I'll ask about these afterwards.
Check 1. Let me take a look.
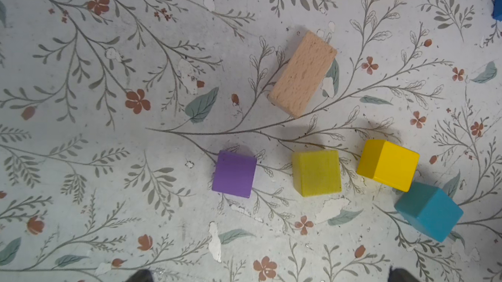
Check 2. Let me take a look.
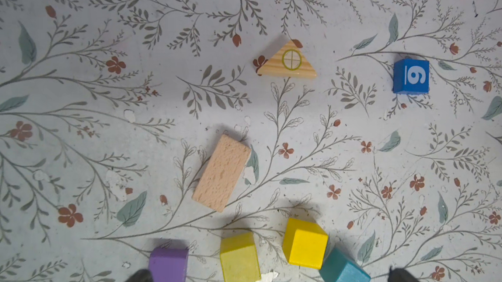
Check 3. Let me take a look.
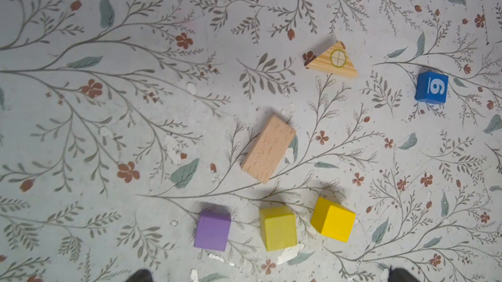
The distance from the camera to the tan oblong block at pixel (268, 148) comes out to 246 mm.
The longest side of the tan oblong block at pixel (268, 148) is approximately 59 mm.
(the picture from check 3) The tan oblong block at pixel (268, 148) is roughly 31 mm across.
